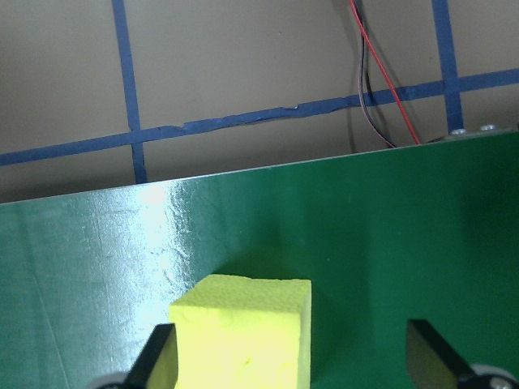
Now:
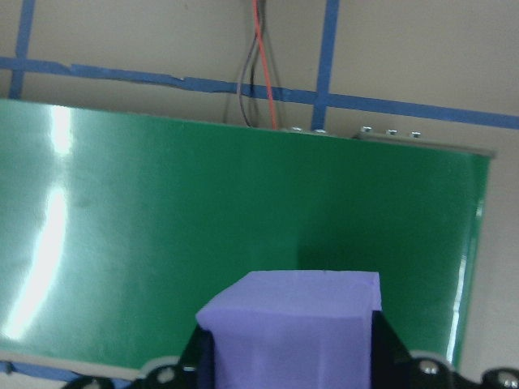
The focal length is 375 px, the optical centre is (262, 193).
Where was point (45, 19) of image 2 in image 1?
[148, 87]
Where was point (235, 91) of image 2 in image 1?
[355, 105]
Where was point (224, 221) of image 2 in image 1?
[408, 251]
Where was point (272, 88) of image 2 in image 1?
[396, 91]
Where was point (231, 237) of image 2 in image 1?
[420, 266]
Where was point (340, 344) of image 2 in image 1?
out of view
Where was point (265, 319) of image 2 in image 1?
out of view
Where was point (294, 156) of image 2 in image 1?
[471, 164]
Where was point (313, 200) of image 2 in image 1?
[504, 206]
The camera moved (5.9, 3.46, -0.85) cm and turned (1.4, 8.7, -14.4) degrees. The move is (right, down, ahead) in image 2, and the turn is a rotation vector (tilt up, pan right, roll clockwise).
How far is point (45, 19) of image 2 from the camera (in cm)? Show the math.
In image 1: (148, 87)
Lens distortion: small
Without the rotation = (148, 87) rotated by (-1.4, -8.7, 14.4) degrees = (115, 58)
Shift in x = 115 - 45 = 70 px
Pixels from centre = 115 - 262 = -147 px
Depth = (focal length * move right - pixels from centre * move ahead) / shift = (375 * 5.9 - (-147) * (-0.85)) / 70 = (2212.5 - 124.95) / 70 = 2087.55 / 70 = 29.8 cm
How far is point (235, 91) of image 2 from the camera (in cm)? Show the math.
In image 1: (355, 105)
Lens distortion: small
Without the rotation = (355, 105) rotated by (-1.4, -8.7, 14.4) degrees = (314, 135)
Shift in x = 314 - 235 = 79 px
Pixels from centre = 314 - 262 = 52 px
Depth = (focal length * move right - pixels from centre * move ahead) / shift = (375 * 5.9 - 52 * (-0.85)) / 79 = (2212.5 - (-44.2)) / 79 = 2256.7 / 79 = 28.6 cm
